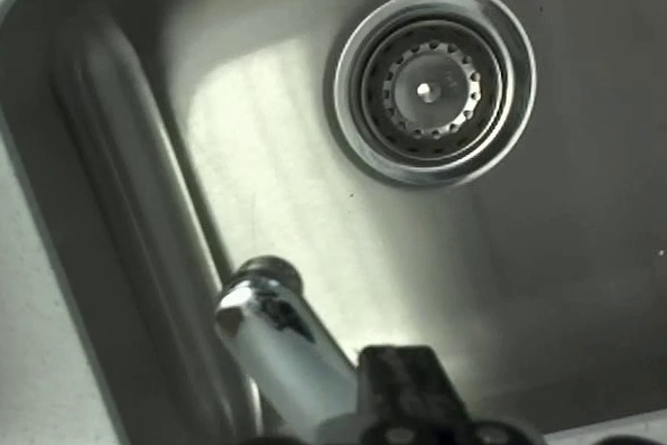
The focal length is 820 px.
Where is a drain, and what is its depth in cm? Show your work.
Location: (435, 54)
Opposite edges: (344, 142), (523, 32)
Apparent size = sqrt((523 - 344)**2 + (142 - 32)**2) = 210 px
Real size ~ 11.9 cm
Distance from the camera = focal length * real size / apparent size = 820 * 11.9 / 210 = 46.5 cm
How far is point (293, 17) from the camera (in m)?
0.496
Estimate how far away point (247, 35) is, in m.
0.502
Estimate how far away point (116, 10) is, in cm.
48.2
